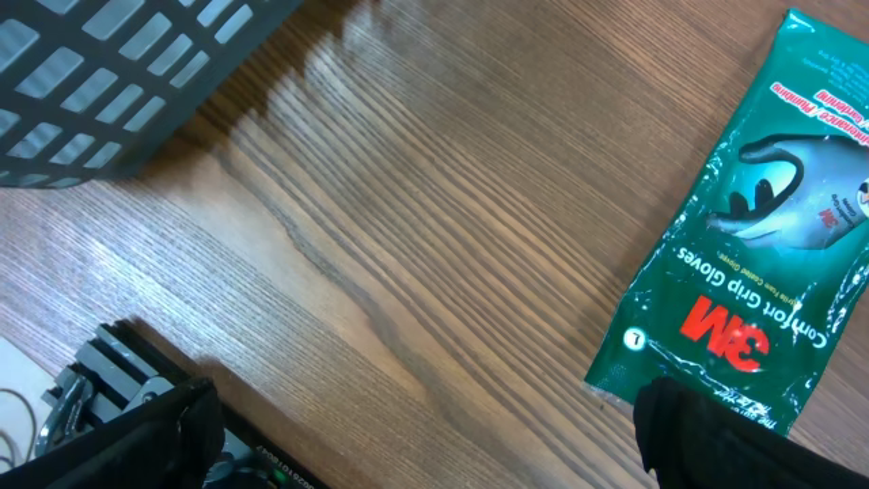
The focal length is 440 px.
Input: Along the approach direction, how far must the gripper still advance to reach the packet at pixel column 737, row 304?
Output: Around 169 mm
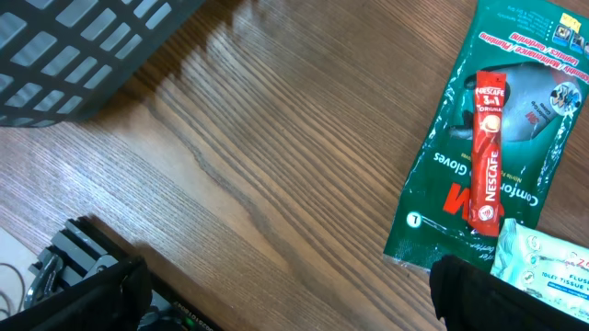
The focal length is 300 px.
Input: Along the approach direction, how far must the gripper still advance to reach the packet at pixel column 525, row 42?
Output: Around 240 mm
